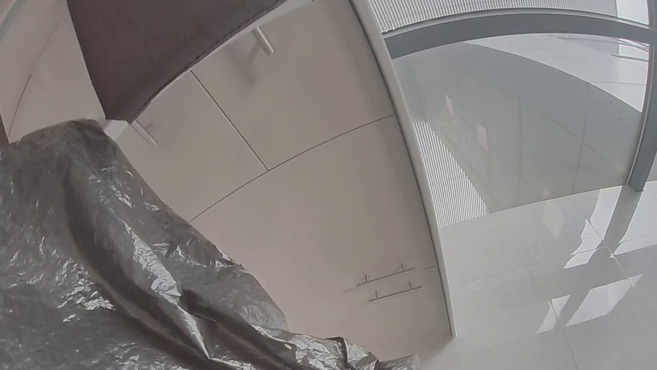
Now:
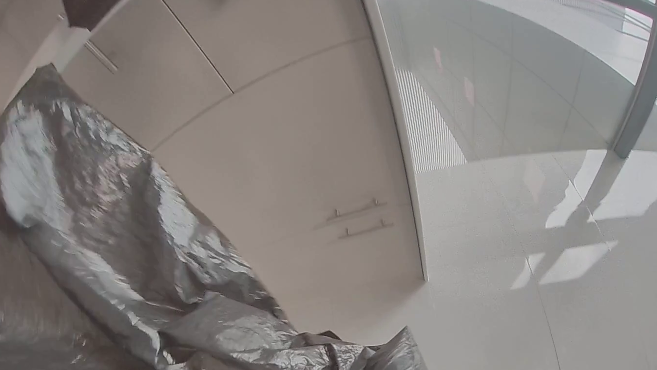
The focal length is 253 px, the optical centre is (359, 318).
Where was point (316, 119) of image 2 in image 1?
[346, 194]
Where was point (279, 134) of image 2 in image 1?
[311, 208]
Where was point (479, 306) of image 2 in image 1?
[508, 357]
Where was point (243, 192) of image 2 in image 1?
[278, 260]
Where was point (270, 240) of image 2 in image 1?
[302, 302]
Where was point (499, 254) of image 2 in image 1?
[525, 302]
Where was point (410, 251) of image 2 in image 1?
[437, 308]
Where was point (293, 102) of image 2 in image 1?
[324, 179]
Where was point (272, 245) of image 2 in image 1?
[304, 306]
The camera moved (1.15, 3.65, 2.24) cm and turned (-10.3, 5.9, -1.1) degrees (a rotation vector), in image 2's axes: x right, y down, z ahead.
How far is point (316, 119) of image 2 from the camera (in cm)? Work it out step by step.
Match in image 1: (346, 194)
Lens distortion: too large to triangulate
Depth by eye: about 35.2 cm
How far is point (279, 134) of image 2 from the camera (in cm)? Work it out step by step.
Match in image 1: (311, 208)
Lens distortion: too large to triangulate
Depth by eye: about 36.8 cm
